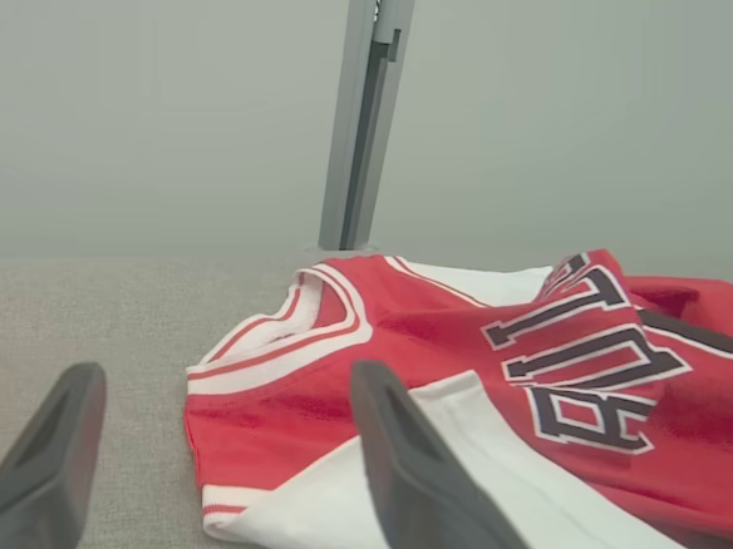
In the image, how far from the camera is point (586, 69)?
2.674 ft

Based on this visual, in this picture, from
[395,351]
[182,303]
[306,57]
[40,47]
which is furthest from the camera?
[306,57]

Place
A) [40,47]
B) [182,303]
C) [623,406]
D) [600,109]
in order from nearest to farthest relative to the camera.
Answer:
[623,406] < [182,303] < [40,47] < [600,109]

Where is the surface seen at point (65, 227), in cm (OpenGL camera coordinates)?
(-36.4, 6.1, -70.8)

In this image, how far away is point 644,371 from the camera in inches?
10.08

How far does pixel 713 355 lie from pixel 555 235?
25.64 inches

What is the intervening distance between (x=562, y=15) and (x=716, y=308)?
1.853 ft

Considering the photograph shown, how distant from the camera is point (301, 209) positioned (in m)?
0.789

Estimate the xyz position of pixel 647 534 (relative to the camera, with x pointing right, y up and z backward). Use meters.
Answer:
(0.092, -0.087, -0.216)

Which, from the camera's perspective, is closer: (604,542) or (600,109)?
(604,542)

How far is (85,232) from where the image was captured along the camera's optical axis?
71.8cm

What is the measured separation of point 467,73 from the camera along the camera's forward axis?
2.555 feet

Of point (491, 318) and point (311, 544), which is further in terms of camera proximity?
point (491, 318)

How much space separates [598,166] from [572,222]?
3.07 inches

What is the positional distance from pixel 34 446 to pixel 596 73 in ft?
2.783

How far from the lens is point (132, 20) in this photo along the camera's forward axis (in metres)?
0.639

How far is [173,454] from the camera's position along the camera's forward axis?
0.241m

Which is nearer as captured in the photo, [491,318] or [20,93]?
[491,318]

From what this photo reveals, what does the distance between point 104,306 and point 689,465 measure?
0.300 meters

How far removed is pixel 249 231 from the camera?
782 mm

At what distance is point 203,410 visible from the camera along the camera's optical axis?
0.259 metres

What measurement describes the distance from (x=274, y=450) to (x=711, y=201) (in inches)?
34.61

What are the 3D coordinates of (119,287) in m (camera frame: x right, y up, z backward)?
(-0.157, -0.007, -0.376)
